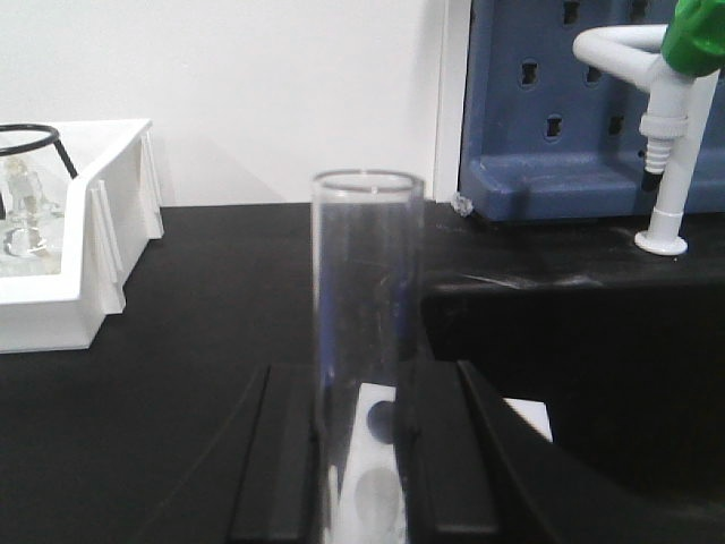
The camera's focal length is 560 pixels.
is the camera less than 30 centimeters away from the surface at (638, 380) No.
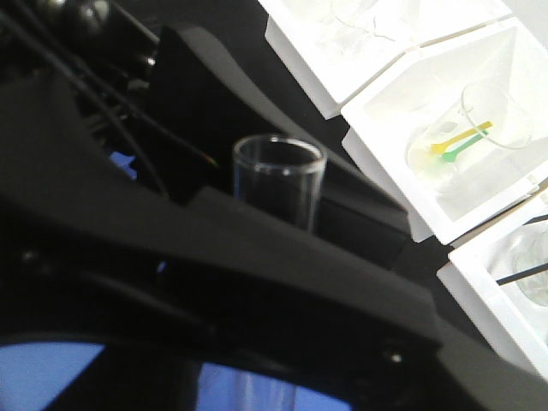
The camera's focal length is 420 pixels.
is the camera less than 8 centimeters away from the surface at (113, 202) Yes.
